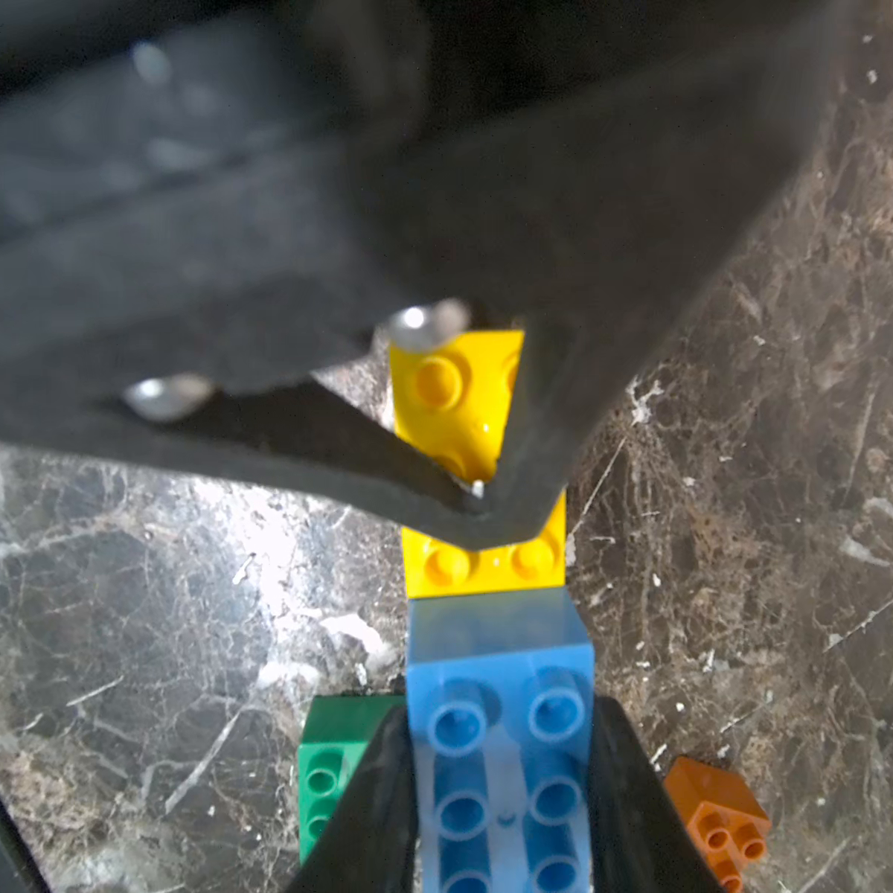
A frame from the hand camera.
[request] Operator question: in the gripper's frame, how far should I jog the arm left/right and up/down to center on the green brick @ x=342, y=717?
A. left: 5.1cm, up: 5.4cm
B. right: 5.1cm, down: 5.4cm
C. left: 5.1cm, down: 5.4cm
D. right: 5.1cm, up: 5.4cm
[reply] C
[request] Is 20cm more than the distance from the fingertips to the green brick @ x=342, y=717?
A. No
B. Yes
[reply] B
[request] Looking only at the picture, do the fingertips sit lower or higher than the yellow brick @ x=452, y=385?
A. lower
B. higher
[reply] A
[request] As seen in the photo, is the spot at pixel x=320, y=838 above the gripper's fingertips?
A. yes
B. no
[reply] B
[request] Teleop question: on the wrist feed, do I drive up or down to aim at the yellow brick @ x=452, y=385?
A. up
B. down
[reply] A
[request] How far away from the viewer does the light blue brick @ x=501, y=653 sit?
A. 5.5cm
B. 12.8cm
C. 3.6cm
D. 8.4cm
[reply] D
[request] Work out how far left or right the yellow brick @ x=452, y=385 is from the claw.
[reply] left: 0.9cm
